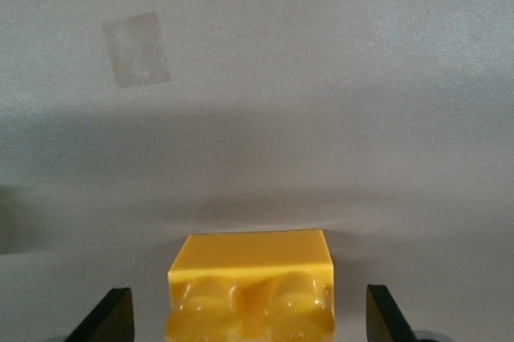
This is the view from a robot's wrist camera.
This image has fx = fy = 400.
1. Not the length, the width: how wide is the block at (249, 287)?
0.06 m
